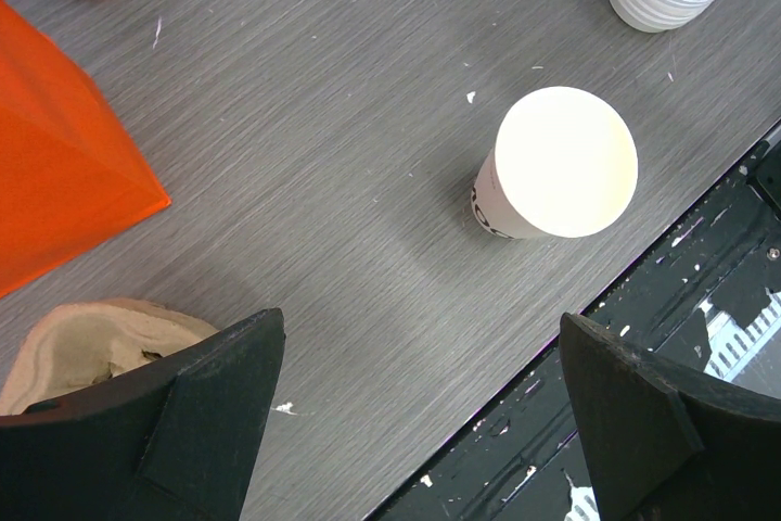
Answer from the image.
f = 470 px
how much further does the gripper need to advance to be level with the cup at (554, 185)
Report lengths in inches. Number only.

4.9

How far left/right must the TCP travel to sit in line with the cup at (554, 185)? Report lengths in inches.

2.9 right

